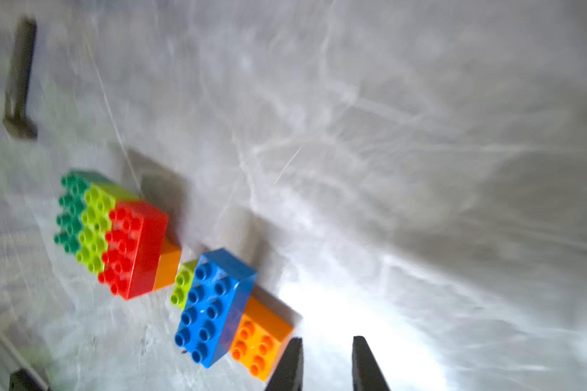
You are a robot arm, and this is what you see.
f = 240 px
From the camera's view, which way should the gripper move to get away from the blue brick @ <220, 292>: left or right?
Right
To separate the blue brick @ <220, 292> from the gripper, is it good advice to move the blue brick @ <220, 292> toward the camera image's left?
Yes
